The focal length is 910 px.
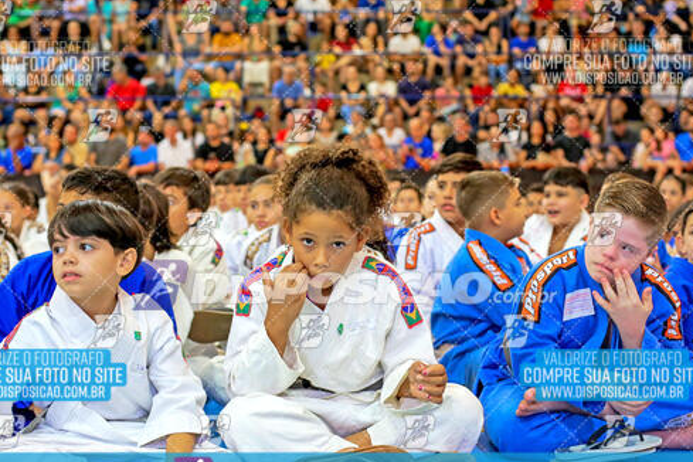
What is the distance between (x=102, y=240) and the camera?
6.68 feet

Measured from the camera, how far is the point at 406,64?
7158 millimetres

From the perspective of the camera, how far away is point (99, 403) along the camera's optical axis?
6.68 feet

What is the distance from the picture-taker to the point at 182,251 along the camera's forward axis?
3.12m

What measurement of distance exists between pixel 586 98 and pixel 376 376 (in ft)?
15.4

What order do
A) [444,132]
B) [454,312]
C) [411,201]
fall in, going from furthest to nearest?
1. [444,132]
2. [411,201]
3. [454,312]

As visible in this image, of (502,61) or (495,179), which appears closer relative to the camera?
(495,179)

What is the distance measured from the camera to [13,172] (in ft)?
19.9

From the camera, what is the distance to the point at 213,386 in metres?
2.59

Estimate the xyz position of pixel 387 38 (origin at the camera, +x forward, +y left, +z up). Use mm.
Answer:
(7347, -329, 1540)

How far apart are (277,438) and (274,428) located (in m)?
0.02

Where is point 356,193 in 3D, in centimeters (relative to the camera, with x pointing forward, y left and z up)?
(222, -2, 9)

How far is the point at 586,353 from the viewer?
228cm

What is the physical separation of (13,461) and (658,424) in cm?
160

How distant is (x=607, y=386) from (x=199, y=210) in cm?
203

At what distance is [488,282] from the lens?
2.80m

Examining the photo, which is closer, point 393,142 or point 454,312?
point 454,312

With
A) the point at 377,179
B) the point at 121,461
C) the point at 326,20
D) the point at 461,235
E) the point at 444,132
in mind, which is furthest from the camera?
the point at 326,20

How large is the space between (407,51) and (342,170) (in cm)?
501

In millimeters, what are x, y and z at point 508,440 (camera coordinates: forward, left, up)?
(2369, -421, -544)

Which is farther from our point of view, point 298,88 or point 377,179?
point 298,88

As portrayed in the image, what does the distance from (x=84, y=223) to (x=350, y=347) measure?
0.68m

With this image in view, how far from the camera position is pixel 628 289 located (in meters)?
2.25
